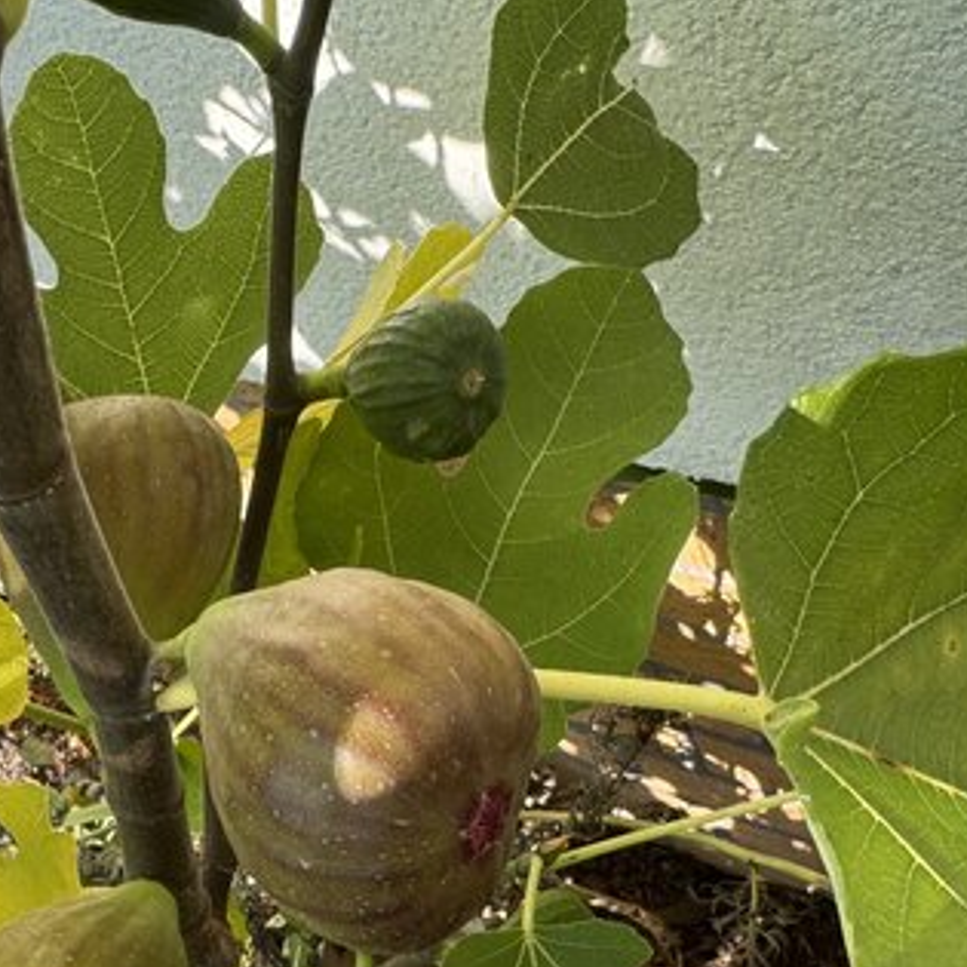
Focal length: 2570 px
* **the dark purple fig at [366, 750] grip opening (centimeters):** 5.0
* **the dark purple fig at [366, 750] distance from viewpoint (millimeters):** 368
